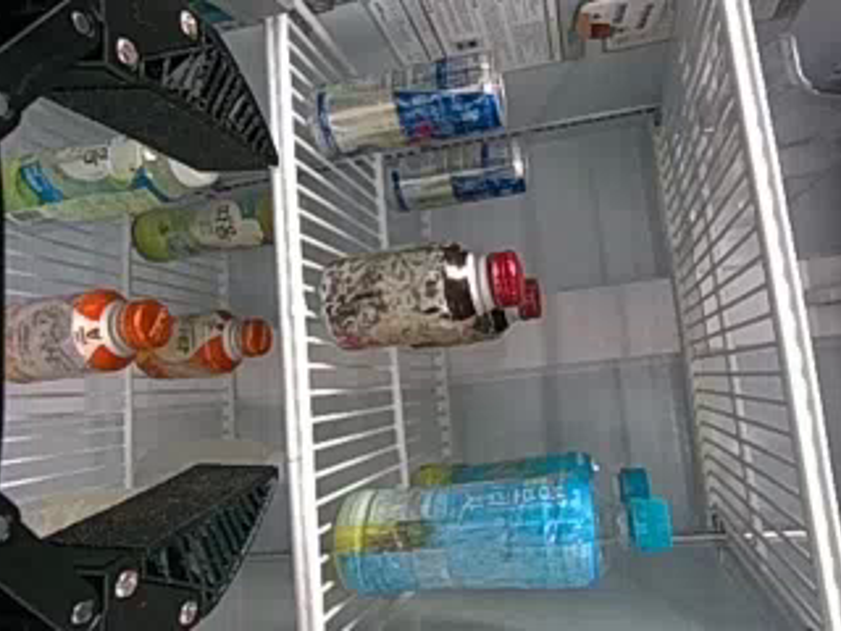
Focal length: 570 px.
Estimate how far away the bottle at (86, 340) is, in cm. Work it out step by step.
Physical size ≈ 5.7 cm
Edge pixels: (79, 295), (91, 371)
Apparent size = √((91 − 79)² + (371 − 295)²) = 77 px
Depth = focal length × physical size / apparent size = 570 × 5.7 / 77 = 42.2 cm
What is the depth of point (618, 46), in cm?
51.1
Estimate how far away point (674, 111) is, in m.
0.56
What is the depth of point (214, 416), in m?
0.72
